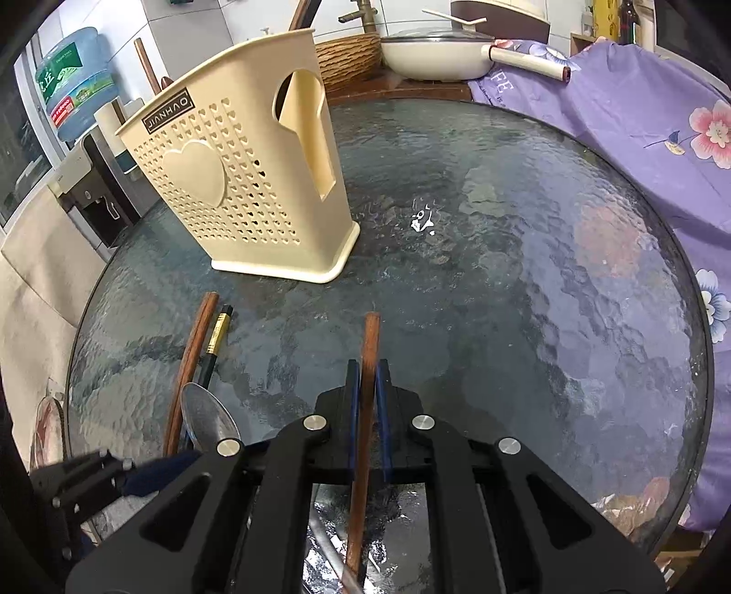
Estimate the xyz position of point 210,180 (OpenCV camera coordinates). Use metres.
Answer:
(-0.091, -0.067, 0.137)

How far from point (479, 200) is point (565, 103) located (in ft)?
1.457

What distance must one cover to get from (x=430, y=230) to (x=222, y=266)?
0.177 m

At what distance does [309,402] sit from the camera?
0.147 metres

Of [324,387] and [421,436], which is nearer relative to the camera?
[421,436]

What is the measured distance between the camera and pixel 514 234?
0.191 metres

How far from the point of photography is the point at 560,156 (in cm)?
25.1

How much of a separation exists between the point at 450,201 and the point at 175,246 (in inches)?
12.24

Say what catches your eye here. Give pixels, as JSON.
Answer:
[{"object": "wooden chopstick", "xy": [369, 338]}]

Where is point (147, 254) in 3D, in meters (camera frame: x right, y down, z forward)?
(-0.296, -0.055, 0.296)

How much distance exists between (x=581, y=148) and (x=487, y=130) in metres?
0.142

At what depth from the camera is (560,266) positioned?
0.166 meters

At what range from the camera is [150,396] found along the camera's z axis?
0.166 meters

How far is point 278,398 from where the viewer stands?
0.498 feet

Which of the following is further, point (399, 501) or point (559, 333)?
point (559, 333)

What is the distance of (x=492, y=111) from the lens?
1.180ft

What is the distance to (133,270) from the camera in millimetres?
284

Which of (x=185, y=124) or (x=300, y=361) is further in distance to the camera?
(x=300, y=361)
